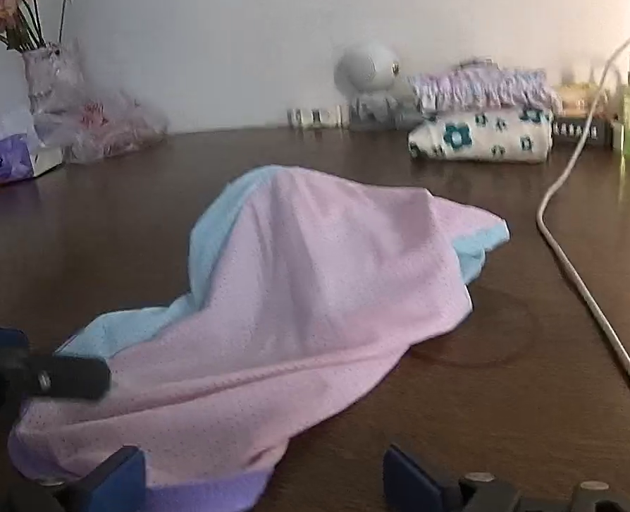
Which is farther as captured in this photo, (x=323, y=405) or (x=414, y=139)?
(x=414, y=139)

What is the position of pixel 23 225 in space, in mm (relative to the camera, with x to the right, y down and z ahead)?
(-318, -42, 517)

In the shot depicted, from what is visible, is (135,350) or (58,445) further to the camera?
(135,350)

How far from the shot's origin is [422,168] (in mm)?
533

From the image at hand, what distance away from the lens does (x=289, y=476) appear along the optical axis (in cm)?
16.8

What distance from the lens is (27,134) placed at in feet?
2.56

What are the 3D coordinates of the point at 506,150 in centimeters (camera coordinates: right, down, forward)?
(20.1, -11.4, 52.2)

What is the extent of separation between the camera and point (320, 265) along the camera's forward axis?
0.24 metres

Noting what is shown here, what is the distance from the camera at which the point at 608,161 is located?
545 mm

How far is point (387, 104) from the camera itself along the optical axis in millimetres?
776

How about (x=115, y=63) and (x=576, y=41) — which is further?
(x=115, y=63)

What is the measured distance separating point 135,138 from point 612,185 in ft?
2.43

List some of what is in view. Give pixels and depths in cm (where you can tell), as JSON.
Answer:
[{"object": "white cable", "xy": [602, 320]}, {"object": "small white robot toy", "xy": [366, 82], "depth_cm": 76.7}]

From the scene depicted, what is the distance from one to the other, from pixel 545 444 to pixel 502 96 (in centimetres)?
42.2

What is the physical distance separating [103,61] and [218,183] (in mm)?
664

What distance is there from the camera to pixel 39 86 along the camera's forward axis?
0.98 m

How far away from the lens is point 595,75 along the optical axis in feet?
2.21

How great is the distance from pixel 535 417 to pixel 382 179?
344 millimetres
